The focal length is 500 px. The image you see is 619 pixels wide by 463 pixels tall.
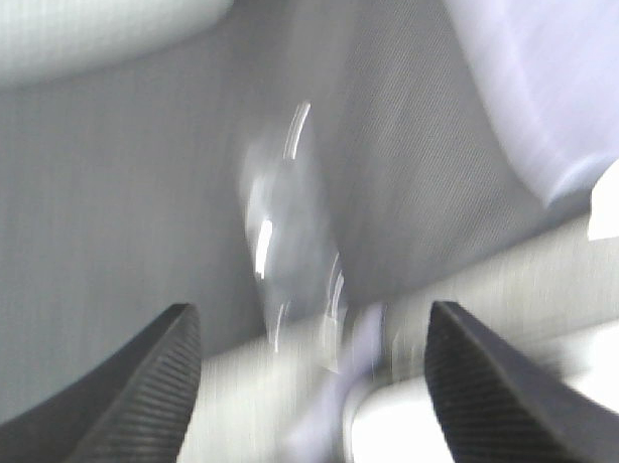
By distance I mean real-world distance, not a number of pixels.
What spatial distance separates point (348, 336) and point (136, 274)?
0.141 metres

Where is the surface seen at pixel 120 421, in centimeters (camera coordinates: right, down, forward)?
(-2.8, 2.8, 7.5)

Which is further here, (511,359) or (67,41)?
(67,41)

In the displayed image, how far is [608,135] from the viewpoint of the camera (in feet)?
1.129

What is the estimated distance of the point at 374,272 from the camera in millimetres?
327

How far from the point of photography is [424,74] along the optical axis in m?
0.351

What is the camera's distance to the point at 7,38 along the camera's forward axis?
287 mm

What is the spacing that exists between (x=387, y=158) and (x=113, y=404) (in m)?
0.287

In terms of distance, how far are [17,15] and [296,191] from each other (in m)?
0.189

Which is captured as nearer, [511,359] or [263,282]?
[511,359]

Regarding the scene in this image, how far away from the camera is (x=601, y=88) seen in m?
0.351

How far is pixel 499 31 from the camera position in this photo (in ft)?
1.171

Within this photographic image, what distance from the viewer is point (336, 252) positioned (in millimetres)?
328

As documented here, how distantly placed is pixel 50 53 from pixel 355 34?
0.203 m

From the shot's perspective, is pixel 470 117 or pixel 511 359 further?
pixel 470 117

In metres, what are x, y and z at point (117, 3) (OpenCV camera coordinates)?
(-0.113, -0.134, 0.289)

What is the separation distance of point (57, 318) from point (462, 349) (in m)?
0.290

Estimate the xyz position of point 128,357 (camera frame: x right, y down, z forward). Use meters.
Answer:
(-0.032, 0.022, 0.091)

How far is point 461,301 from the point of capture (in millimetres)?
324

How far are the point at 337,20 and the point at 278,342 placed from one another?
231mm

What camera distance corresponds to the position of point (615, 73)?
0.353m
